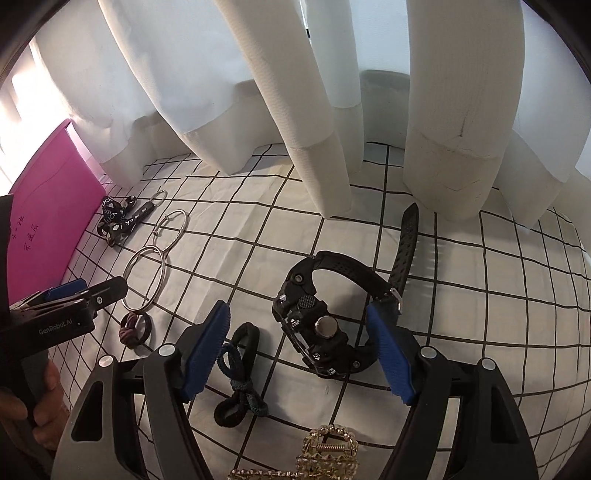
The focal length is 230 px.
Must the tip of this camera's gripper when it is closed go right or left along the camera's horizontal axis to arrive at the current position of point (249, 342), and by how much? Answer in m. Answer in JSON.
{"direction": "left", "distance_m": 0.031}

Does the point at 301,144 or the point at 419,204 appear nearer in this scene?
the point at 301,144

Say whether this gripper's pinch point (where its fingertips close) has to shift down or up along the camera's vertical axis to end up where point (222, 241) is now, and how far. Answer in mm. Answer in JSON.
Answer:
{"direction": "up", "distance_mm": 45}

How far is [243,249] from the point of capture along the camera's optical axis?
181 mm

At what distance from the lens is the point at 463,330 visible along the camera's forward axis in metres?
0.116

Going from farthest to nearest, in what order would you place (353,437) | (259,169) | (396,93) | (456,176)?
(259,169) > (396,93) > (456,176) > (353,437)

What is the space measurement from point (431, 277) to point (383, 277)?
0.118 ft

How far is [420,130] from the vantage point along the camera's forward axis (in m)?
0.121

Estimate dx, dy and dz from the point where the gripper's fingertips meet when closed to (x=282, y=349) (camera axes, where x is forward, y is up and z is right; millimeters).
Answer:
(9, -26, -10)

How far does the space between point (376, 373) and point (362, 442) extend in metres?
0.047

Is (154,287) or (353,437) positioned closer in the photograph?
(353,437)

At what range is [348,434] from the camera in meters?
0.097

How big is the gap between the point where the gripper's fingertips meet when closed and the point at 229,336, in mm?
57

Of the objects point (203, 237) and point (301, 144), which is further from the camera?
point (203, 237)

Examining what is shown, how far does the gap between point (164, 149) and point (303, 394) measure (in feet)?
1.274

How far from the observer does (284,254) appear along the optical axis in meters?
0.173

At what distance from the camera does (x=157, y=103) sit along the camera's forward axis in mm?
161

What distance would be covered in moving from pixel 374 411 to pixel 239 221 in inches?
7.10

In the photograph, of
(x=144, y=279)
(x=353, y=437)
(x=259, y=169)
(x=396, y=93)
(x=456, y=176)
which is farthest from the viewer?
(x=259, y=169)

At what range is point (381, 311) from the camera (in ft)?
0.335

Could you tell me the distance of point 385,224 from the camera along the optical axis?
6.65 inches

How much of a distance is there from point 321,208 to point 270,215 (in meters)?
0.046

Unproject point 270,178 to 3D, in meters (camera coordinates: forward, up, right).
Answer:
(0.218, 0.073, -0.026)

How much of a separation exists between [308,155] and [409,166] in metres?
0.091

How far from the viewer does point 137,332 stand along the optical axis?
6.09 inches

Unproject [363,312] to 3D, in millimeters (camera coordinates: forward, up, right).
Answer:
(140, -39, 43)

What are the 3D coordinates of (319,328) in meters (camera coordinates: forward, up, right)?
(0.090, -0.031, 0.009)
